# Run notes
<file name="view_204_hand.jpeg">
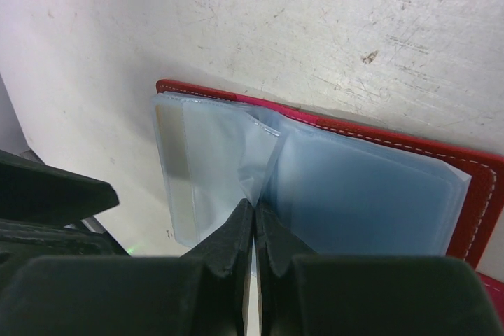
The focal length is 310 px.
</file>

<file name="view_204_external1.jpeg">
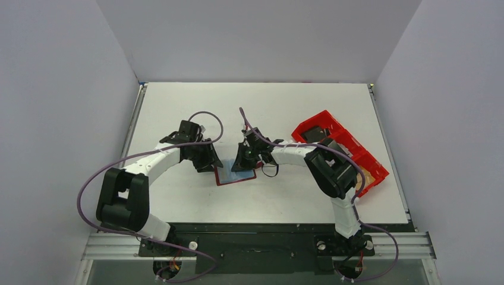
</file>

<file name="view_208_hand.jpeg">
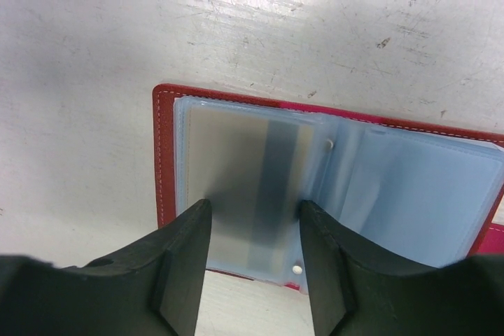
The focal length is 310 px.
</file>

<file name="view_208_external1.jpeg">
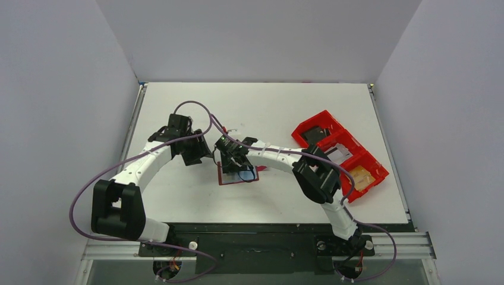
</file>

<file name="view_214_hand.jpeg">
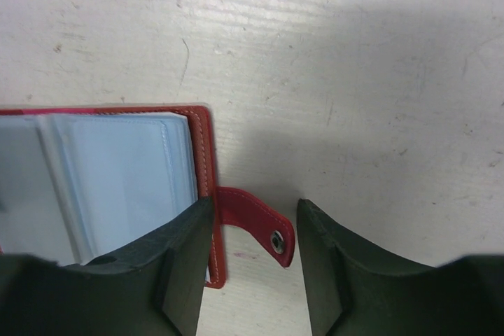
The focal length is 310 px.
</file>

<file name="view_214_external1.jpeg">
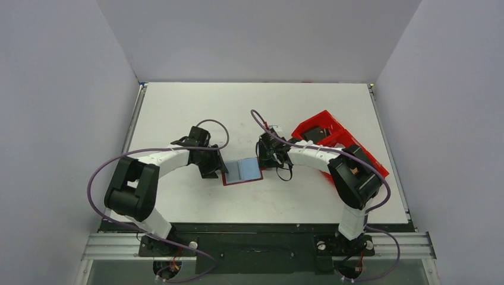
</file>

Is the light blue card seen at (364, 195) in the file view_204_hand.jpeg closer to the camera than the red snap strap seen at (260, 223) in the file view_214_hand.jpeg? Yep.
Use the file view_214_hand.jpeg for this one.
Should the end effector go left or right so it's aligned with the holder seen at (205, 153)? left
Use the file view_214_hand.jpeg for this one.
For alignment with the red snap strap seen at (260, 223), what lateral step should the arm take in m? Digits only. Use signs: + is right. 0.003
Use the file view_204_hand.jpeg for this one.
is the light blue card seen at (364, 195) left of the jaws Nope.
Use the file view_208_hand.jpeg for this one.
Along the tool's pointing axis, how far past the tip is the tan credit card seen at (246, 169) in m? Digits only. 0.012
